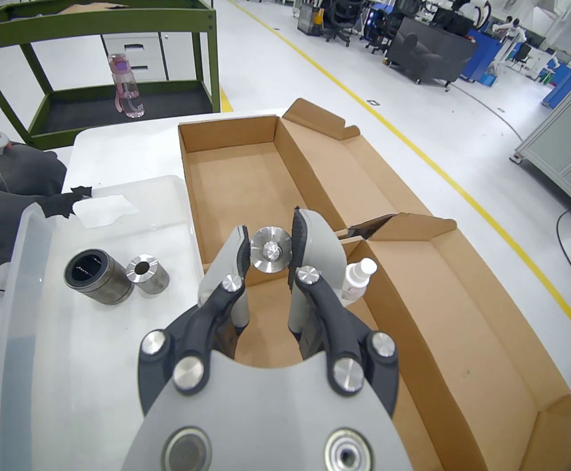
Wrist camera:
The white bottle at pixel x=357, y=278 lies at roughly 0.21 metres from the camera.
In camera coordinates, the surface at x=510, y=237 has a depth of 1.29 metres.
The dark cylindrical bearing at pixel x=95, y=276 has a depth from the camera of 0.24 metres.
